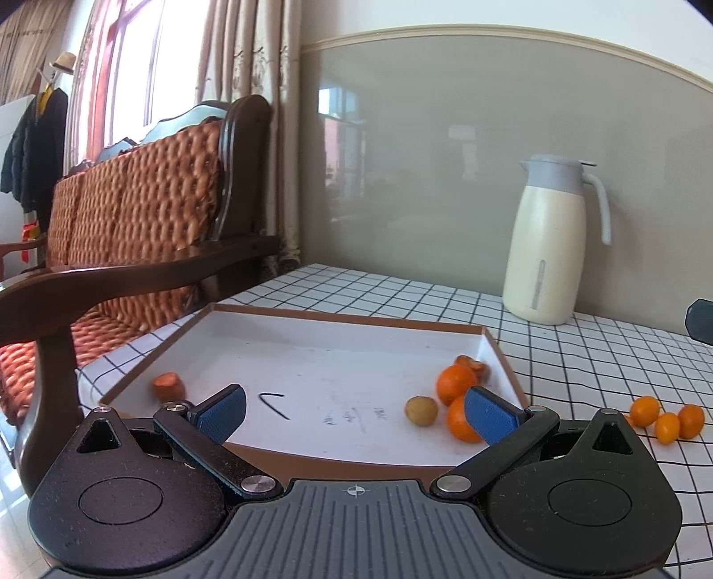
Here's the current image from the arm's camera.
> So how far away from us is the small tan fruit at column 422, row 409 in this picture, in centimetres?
25.9
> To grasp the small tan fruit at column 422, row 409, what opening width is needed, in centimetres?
2.8
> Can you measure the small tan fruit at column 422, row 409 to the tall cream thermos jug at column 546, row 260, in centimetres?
33.6
